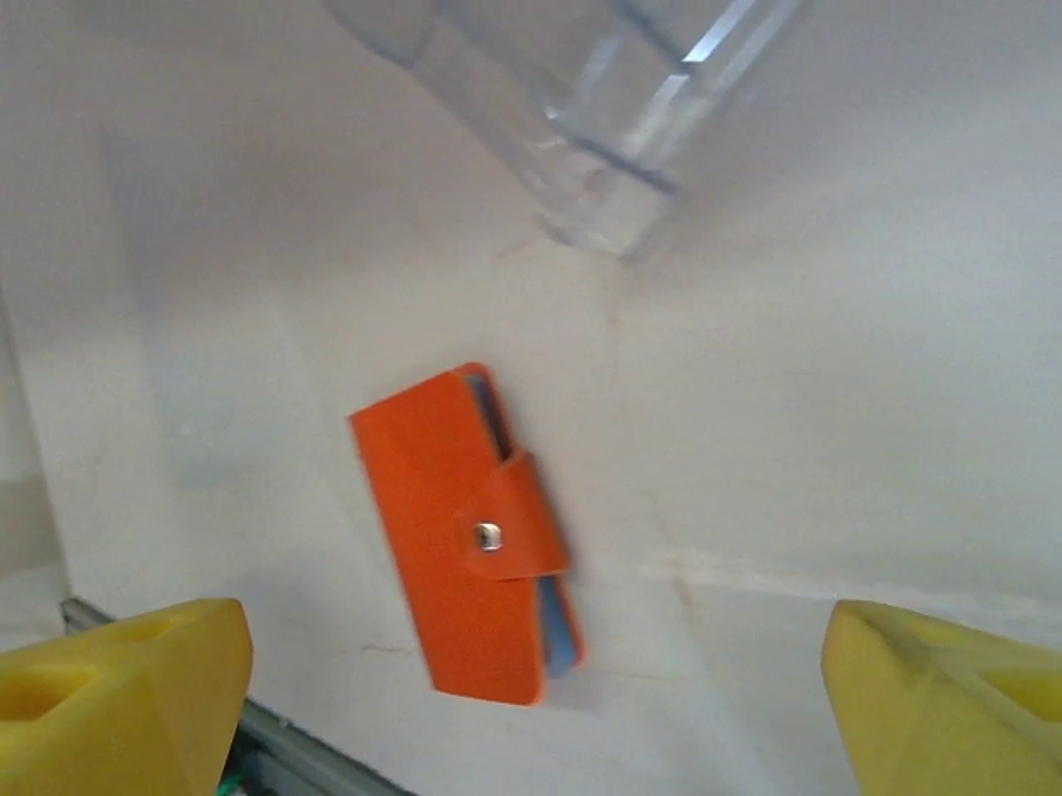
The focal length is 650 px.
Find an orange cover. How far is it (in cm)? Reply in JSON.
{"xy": [440, 480], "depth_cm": 21.0}
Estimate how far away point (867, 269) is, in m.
0.131
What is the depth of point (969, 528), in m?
0.128
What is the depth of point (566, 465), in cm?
19.3
